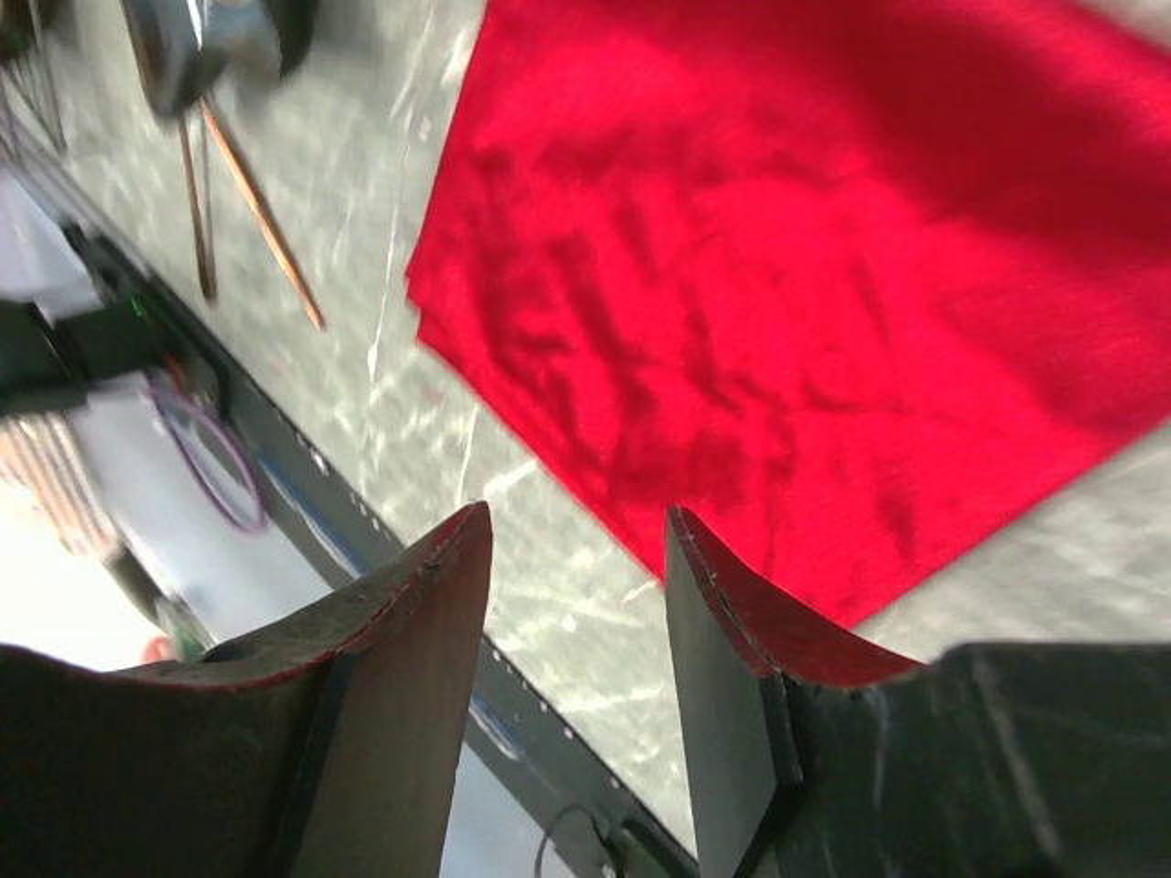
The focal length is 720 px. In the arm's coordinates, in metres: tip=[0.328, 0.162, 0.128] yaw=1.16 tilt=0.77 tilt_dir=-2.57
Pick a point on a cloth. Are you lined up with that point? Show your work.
Cloth: at (807, 273)
Going straight down, the gripper lands at: (811, 363)
Error right in the picture ≈ -0.004 m
Error up in the picture ≈ 0.028 m
Picture right, in the arm's axes = (cos(yaw), sin(yaw)) = (cos(1.16), sin(1.16)) = (0.399, 0.917)
Picture up, in the arm's axes = (-sin(yaw), cos(yaw)) = (-0.917, 0.399)
Move = error right · picture right + error up · picture up = -0.004 · (0.399, 0.917) + 0.028 · (-0.917, 0.399) = (-0.027, 0.008) m
New position = tip + move = (0.328, 0.162) + (-0.027, 0.008) = (0.301, 0.170) m
Distance to move = √((-0.027)² + 0.008²) = 0.028 m
Lined up (within 0.02 m)? 0.028 ≥ 0.02, so no
